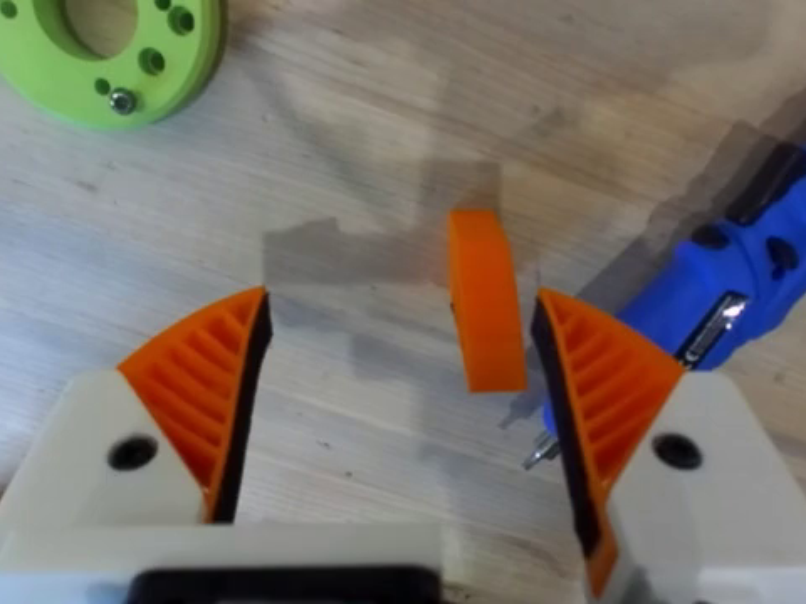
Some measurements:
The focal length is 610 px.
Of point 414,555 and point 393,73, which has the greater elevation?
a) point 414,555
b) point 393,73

a) point 414,555

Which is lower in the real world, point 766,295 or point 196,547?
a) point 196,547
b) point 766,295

b) point 766,295

